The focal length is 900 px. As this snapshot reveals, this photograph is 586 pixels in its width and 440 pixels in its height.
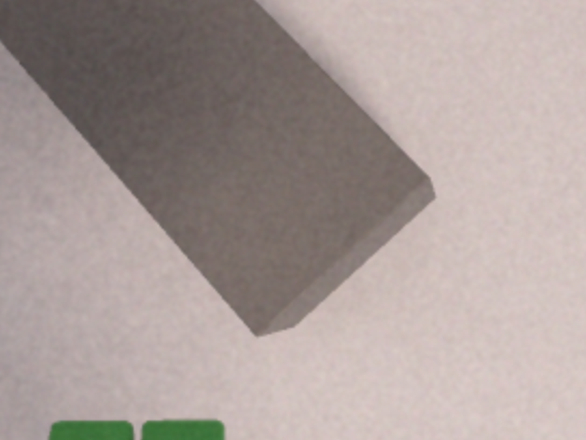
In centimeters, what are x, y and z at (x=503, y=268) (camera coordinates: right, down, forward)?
(6.0, 1.4, 26.9)

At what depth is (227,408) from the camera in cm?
28.0

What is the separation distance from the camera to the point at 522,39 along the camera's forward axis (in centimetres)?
27.2

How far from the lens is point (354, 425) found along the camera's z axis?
0.27 metres

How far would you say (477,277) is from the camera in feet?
0.89

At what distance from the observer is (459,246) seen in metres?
0.27

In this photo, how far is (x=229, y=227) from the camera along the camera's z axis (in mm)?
228

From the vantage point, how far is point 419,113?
10.86 inches

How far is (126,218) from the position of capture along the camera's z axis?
0.29 meters
